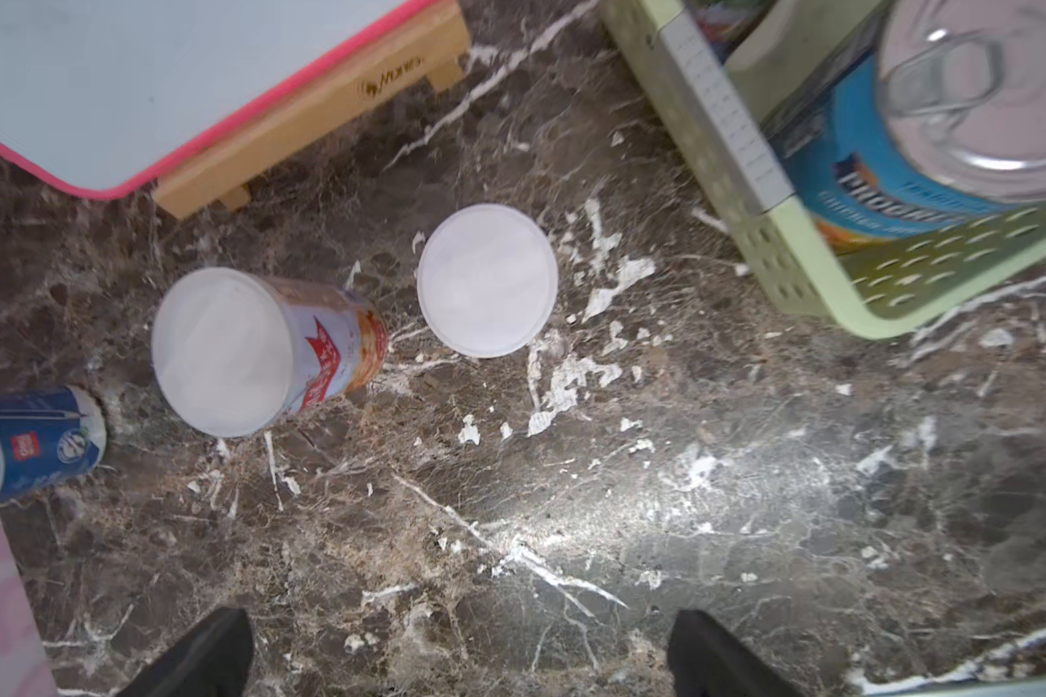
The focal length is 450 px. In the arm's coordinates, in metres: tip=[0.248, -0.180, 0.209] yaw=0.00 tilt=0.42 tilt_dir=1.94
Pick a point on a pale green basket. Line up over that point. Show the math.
Pale green basket: at (887, 287)
Spot straight below the gripper: (508, 437)
Offset right in the picture ≈ 0.169 m
Offset up in the picture ≈ 0.079 m
Picture right, in the arm's axes = (cos(yaw), sin(yaw)) = (cos(0.00), sin(0.00)) = (1.000, 0.000)
Picture up, in the arm's axes = (-sin(yaw), cos(yaw)) = (0.000, 1.000)
Move = offset right · picture right + offset up · picture up = 0.169 · (1.000, 0.000) + 0.079 · (0.000, 1.000) = (0.169, 0.079) m
New position = tip + move = (0.248, -0.180) + (0.169, 0.079) = (0.417, -0.101) m
Distance to move = √(0.169² + 0.079²) = 0.187 m
Already lined up (within 0.02 m)? 0.187 ≥ 0.02, so no
